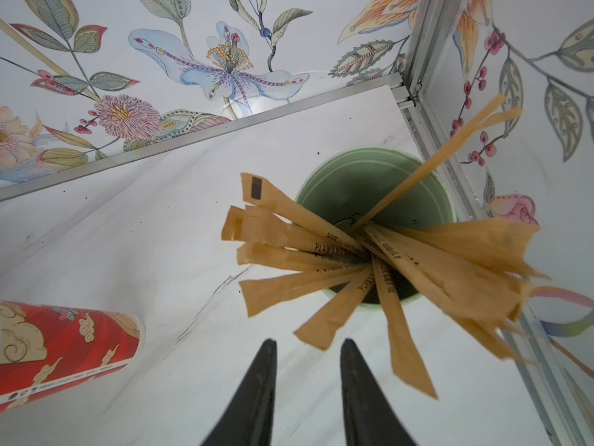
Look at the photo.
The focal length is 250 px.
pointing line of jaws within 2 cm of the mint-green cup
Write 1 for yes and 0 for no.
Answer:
0
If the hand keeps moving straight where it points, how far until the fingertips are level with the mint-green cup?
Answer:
13.5 cm.
